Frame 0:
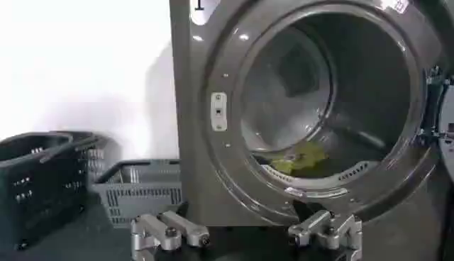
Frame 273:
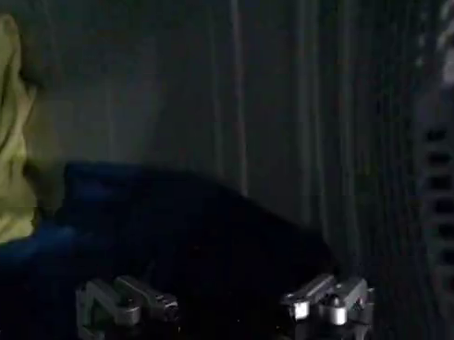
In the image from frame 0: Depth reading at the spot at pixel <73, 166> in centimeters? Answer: 9.7 centimetres.
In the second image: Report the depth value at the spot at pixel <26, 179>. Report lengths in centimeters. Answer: 28.3 centimetres.
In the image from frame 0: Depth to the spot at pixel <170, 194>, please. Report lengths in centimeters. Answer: 8.8 centimetres.
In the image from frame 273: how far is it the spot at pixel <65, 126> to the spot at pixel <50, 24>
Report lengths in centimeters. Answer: 8.7 centimetres.
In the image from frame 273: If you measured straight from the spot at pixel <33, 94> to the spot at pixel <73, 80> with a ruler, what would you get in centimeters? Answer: 5.3 centimetres.
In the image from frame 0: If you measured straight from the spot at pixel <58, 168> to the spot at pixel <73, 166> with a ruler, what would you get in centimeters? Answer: 0.8 centimetres.
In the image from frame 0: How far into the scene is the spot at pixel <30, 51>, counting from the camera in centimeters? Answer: 9.7 centimetres.
